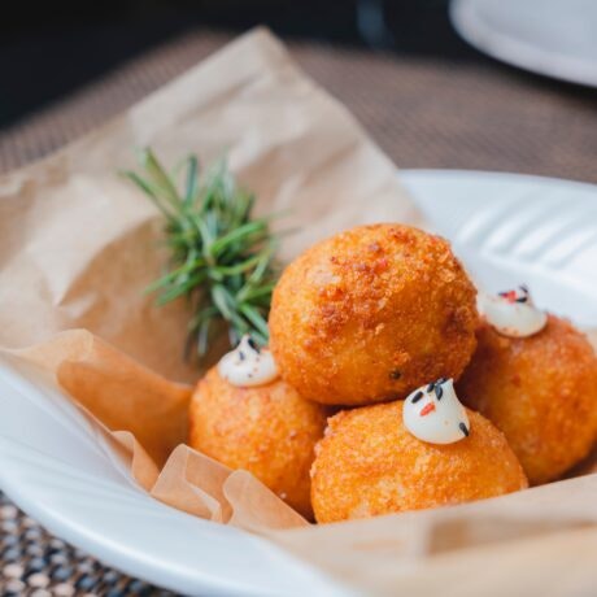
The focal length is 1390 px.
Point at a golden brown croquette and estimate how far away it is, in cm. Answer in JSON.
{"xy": [371, 316], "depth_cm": 29.8}
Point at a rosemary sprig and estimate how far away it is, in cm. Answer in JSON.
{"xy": [213, 251], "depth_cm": 37.5}
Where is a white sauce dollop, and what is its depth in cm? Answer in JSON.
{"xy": [513, 313], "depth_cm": 32.6}
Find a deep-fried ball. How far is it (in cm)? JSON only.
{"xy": [405, 466], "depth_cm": 28.9}
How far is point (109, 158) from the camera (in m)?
0.411
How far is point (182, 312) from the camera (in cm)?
38.2
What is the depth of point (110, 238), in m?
0.382
